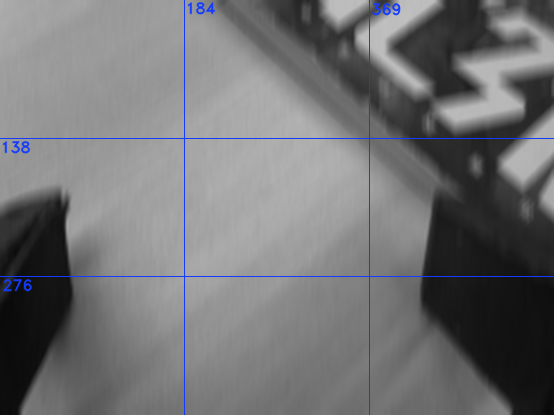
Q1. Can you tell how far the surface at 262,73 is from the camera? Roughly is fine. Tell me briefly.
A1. 0.12 meters from the camera.

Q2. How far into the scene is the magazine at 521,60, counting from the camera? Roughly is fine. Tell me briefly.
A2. Approximately 0.13 meters.

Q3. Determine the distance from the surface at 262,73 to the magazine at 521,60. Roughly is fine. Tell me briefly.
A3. ~0.06 meters

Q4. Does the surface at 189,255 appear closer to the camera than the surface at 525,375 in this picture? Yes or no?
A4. No

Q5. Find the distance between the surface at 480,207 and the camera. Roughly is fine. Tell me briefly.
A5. It's roughly 0.09 meters from the lens.

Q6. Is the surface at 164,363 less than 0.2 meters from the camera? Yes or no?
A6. Yes

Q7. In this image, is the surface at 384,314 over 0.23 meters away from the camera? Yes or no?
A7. No

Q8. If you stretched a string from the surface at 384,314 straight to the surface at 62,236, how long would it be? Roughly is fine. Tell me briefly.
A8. Roughly 0.07 meters in a straight line.

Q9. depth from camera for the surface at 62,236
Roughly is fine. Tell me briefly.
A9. It's roughly 0.08 meters from the lens.

